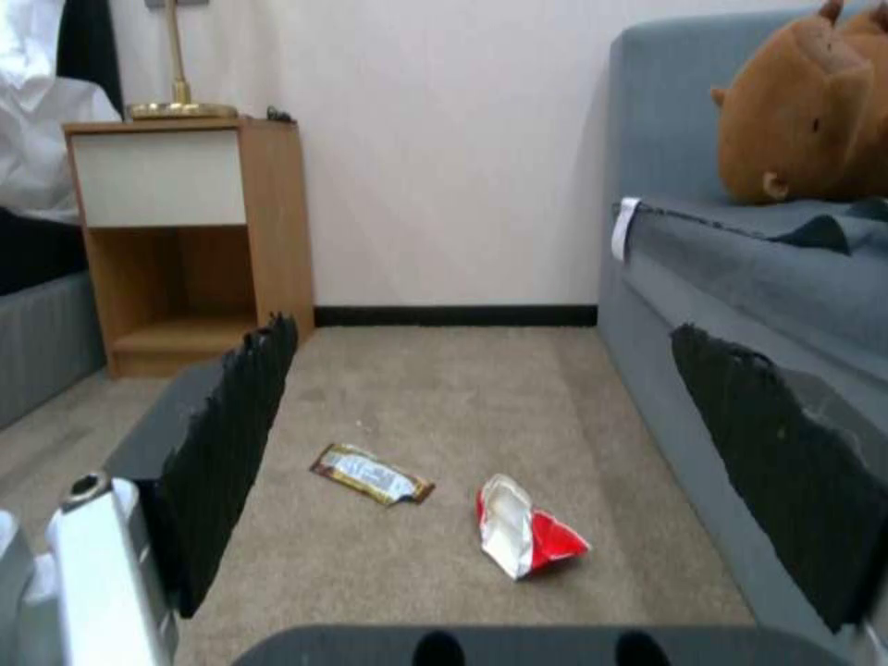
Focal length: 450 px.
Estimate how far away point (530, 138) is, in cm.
120.6
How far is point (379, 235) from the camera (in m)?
1.294
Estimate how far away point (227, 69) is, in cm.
123.6
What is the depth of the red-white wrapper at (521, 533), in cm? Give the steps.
True size ≈ 8.7 cm
Endpoints: (497, 563), (541, 511)
Size in the image = sqrt((541 - 497)^2 + (563 - 511)^2) = 68 px
Depth = focal length * true size / size in the image = 450 * 8.7 / 68 = 57.6 cm
